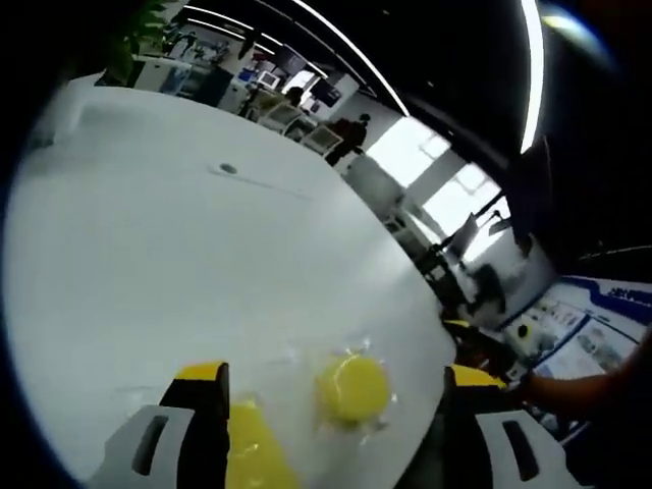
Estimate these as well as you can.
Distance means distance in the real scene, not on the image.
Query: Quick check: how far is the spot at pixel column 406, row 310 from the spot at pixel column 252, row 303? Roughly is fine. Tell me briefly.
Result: Roughly 15in.
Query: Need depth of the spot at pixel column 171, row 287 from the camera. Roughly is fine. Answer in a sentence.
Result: The depth is 6in.
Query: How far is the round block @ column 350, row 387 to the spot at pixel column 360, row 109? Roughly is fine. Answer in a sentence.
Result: The distance is about 266in.
